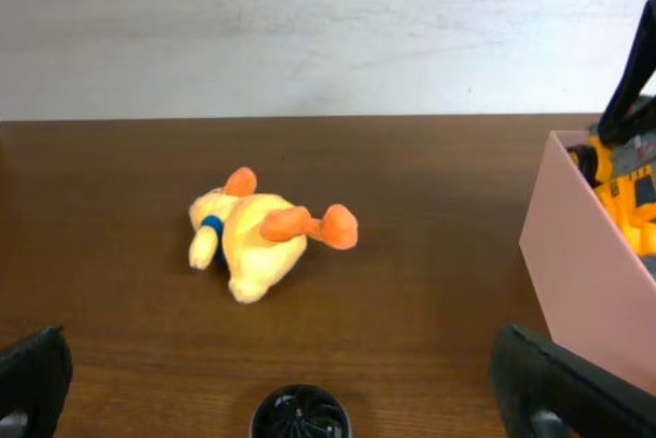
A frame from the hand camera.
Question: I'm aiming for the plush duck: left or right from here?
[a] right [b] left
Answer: b

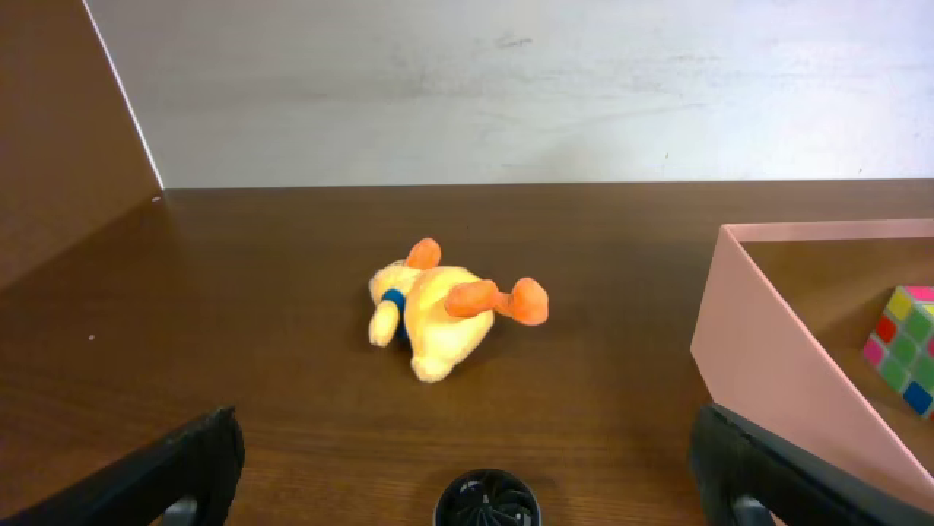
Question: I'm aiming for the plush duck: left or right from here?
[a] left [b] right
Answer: a

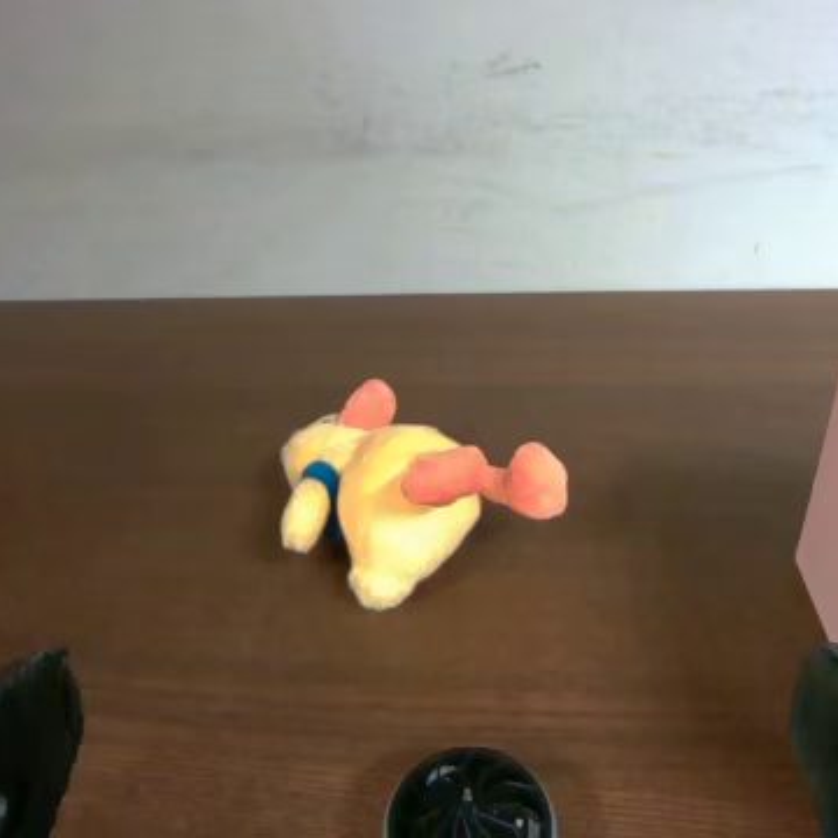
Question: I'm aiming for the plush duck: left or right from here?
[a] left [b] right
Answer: a

